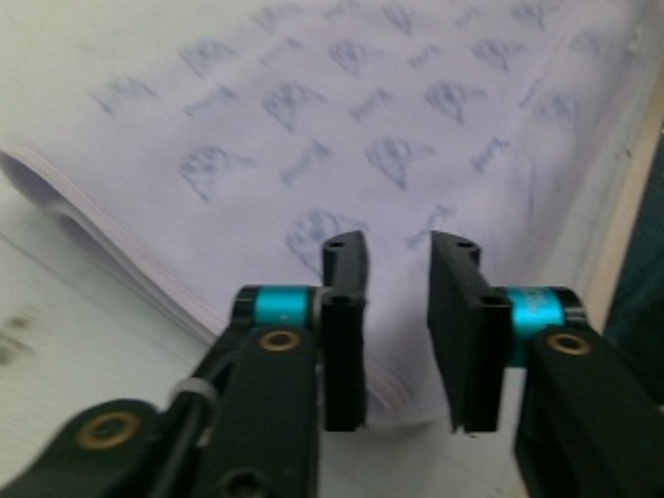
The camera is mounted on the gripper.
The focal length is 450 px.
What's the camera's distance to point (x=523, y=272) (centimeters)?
Somewhere near 17.3 cm.
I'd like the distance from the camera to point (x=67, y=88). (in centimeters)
Roughly 25.5 cm from the viewpoint.
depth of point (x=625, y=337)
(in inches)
The camera is 10.3 in from point (x=625, y=337).
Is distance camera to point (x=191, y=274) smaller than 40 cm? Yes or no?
Yes
